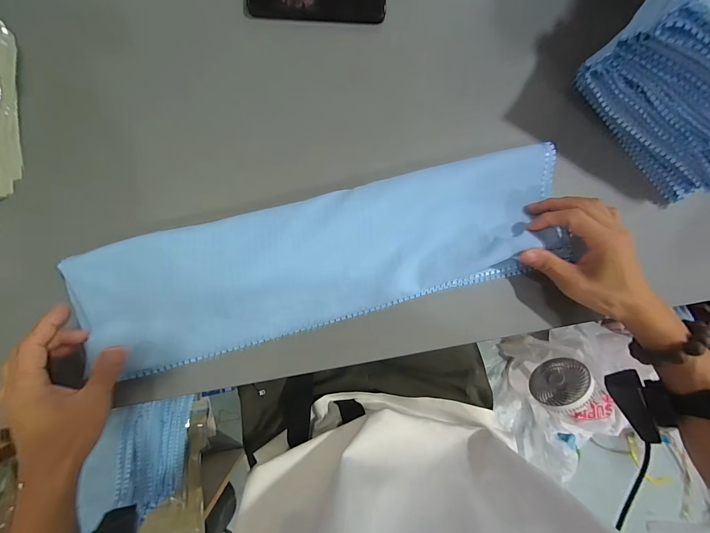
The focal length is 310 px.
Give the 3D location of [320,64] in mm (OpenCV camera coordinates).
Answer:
(-46, -271, 417)

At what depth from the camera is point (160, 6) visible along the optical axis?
0.365 metres

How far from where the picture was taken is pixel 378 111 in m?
0.432

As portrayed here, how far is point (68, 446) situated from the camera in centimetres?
27.4

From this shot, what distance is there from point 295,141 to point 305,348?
28.8 cm

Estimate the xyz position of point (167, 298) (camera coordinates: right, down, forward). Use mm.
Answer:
(-194, 33, 323)

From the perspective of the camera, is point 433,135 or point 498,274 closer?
point 498,274

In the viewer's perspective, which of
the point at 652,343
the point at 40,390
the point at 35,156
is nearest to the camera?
the point at 40,390

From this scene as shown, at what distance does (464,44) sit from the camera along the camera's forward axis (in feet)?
1.328

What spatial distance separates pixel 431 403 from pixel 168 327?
340 mm

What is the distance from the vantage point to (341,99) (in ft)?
1.419

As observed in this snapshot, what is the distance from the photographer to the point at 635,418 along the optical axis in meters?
0.332

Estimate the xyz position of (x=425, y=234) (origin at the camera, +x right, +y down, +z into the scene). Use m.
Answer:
(0.080, -0.036, 0.356)

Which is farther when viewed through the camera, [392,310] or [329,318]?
[392,310]

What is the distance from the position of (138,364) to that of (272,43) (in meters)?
0.410

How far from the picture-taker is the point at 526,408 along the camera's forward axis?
102.4 centimetres

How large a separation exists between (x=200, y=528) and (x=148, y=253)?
619mm

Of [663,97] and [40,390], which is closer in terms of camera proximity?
[40,390]

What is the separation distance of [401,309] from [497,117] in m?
0.284

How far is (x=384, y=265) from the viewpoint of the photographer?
351mm

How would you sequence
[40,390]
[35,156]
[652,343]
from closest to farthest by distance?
[40,390] < [652,343] < [35,156]

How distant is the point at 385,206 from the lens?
1.116ft

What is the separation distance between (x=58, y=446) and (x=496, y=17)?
0.662 m
